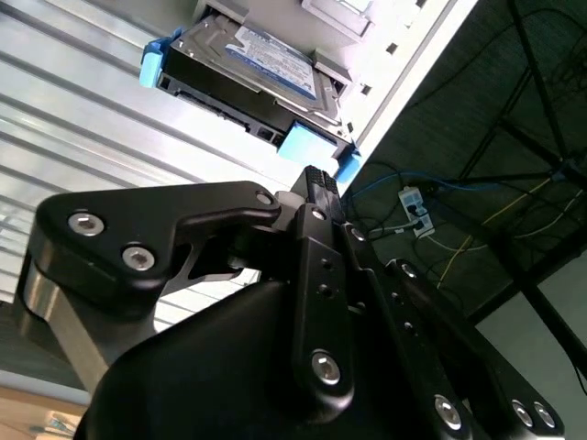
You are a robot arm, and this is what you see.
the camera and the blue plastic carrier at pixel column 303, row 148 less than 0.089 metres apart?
No
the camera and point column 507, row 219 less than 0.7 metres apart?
No
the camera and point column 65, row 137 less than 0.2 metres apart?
No
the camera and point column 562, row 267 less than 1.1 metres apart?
No
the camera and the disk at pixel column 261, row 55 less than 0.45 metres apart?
Yes
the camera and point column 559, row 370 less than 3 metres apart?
Yes
